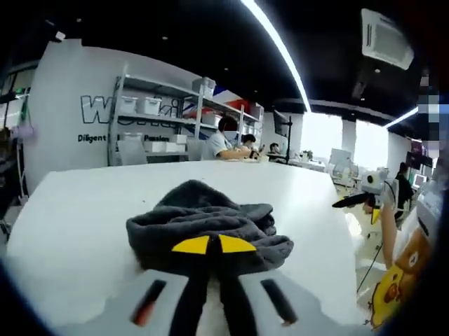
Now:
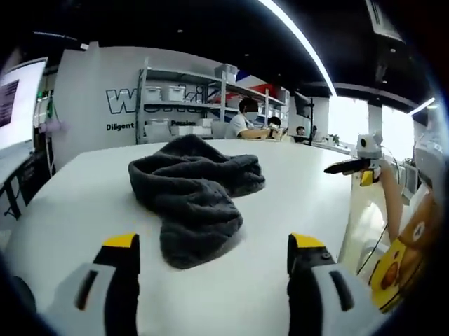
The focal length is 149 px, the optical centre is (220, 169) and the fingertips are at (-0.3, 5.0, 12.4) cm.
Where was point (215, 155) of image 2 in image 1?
[225, 203]
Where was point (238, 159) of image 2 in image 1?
[255, 210]
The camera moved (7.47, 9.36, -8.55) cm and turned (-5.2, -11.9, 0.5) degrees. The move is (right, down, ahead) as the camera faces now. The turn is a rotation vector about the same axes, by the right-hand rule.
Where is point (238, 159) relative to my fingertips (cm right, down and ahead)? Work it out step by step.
Match in image 1: (255, 210)
Lens distortion: small
Corrected for the turn = (255, 210) rotated by (5.2, 11.9, -0.5) degrees = (289, 198)
Disparity in x = 289 - 238 = 51 px
Pixels from centre = 289 - 220 = 69 px
Depth = (focal length * move right - pixels from centre * move ahead) / disparity = (149 * 7.47 - 69 * (-8.55)) / 51 = (1113.03 - (-589.95)) / 51 = 1702.98 / 51 = 33.4 cm
Right of the camera = (x - centre x) * depth / focal length = (238 - 220) * 33.4 / 149 = 4.0 cm
Down from the camera = (y - centre y) * depth / focal length = (159 - 169) * 33.4 / 149 = -2.2 cm
From the fingertips = (right, down, depth) - fingertips = (4.0, -2.2, 33.4) - (-0.3, 5.0, 12.4) = (4.3, -7.2, 21.0) cm
Between the fingers? no
